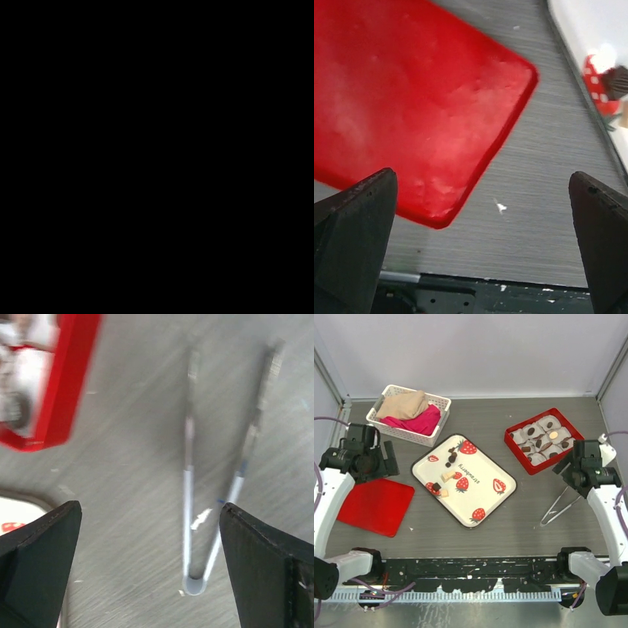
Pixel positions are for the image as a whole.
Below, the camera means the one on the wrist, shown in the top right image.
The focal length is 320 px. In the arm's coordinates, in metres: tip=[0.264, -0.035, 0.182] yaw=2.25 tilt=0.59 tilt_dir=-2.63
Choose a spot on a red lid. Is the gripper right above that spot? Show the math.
Red lid: pixel (365, 92)
Spot straight below the gripper: (464, 105)
Error right in the picture ≈ -0.093 m
Error up in the picture ≈ 0.015 m
Picture right, in the arm's axes = (cos(yaw), sin(yaw)) = (cos(2.25), sin(2.25)) = (-0.628, 0.778)
Picture up, in the arm's axes = (-sin(yaw), cos(yaw)) = (-0.778, -0.628)
Move = error right × picture right + error up × picture up = -0.093 × (-0.628, 0.778) + 0.015 × (-0.778, -0.628) = (0.047, -0.082) m
New position = tip + move = (0.264, -0.035) + (0.047, -0.082) = (0.311, -0.117) m
Distance to move = √(0.047² + (-0.082)²) = 0.095 m
Lined up (within 0.02 m)? 0.095 ≥ 0.02, so no
